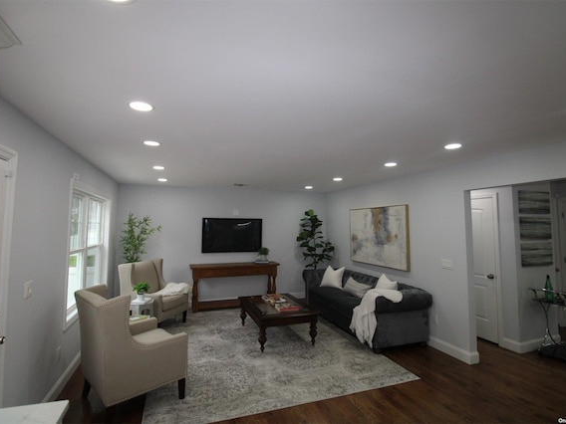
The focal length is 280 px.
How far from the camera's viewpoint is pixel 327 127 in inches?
87.7

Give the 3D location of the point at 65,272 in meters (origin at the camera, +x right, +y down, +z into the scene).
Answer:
(-2.14, 0.59, 2.68)

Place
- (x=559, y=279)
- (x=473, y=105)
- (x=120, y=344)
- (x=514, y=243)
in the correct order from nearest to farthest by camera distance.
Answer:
1. (x=473, y=105)
2. (x=120, y=344)
3. (x=514, y=243)
4. (x=559, y=279)

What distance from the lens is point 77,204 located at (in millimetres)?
3217

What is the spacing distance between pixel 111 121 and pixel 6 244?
107 centimetres

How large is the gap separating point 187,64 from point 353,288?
4.14 m

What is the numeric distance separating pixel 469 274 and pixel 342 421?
2.30 meters

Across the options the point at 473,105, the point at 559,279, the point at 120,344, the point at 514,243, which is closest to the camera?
the point at 473,105

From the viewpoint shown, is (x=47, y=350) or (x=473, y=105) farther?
(x=47, y=350)

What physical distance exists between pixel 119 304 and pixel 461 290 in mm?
3710

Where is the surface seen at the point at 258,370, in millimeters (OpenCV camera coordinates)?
(-268, 1721, 3029)

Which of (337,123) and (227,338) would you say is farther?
(227,338)

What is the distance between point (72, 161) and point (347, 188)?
4.56 meters

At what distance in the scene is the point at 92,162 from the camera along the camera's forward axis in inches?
133

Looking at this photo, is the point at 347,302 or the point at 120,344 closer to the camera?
the point at 120,344

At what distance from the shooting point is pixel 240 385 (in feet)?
8.99

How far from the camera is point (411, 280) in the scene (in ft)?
13.8

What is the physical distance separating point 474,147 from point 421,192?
52.2 inches

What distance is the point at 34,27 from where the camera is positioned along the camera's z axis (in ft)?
3.55

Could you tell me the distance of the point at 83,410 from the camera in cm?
233

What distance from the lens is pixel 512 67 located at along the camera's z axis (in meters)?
1.41

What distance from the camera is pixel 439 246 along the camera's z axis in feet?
12.4

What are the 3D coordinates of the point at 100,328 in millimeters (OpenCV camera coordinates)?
(-1448, 926, 2175)
